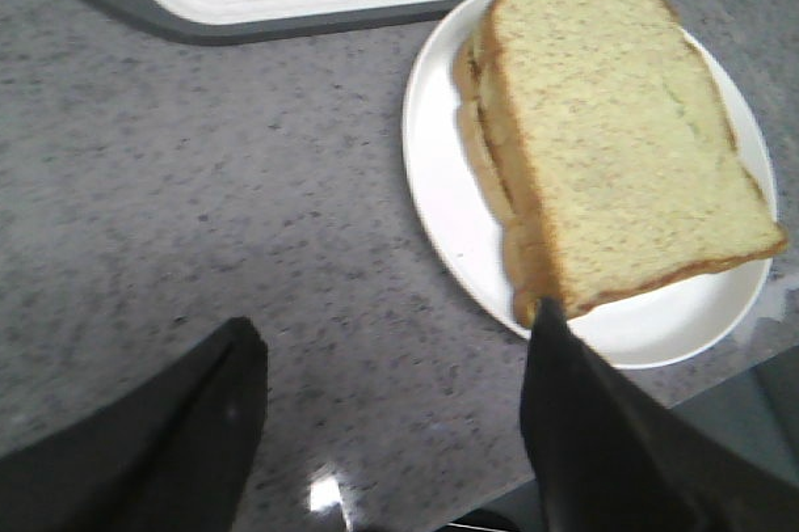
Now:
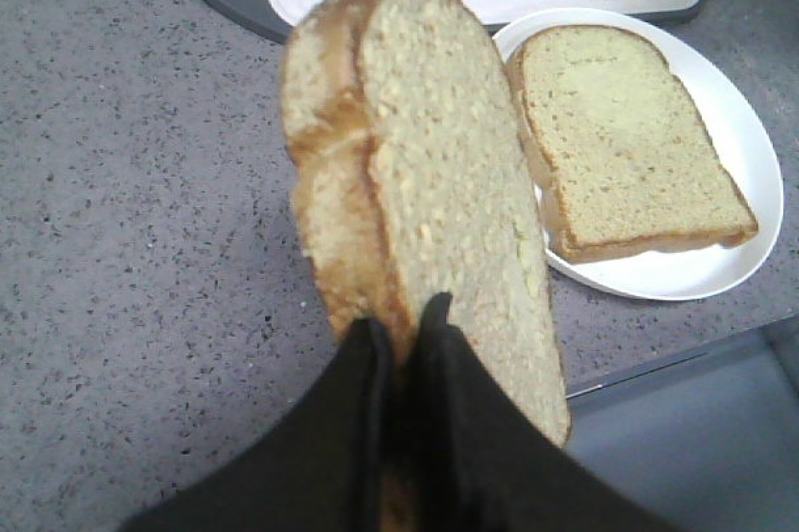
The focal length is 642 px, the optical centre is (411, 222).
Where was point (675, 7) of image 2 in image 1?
out of view
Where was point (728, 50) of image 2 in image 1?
[715, 22]
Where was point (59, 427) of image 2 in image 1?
out of view
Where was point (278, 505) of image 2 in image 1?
on the gripper
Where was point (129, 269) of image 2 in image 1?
out of view
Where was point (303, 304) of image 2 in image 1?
hidden
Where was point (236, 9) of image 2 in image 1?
out of view
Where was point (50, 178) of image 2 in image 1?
out of view
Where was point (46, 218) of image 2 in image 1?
out of view
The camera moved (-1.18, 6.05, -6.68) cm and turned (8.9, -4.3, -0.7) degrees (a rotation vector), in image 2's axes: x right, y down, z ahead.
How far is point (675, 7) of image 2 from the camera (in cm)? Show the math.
In image 1: out of view, so can't triangulate
Estimated depth ≈ 42.2 cm
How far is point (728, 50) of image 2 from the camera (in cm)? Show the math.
In image 1: (715, 22)
Lens distortion: small
Without the rotation = (715, 22) rotated by (-8.9, 4.3, 0.7) degrees = (766, 126)
Disparity in y = 126 − 50 = 76 px
Pixels from centre = 126 − 222 = -96 px
Depth = (focal length × move down − pixels from centre × move ahead) / disparity = (642 × 6.05 − (-96) × (-6.68)) / 76 = (3884.1 − 641.28) / 76 = 3242.82 / 76 = 42.7 cm
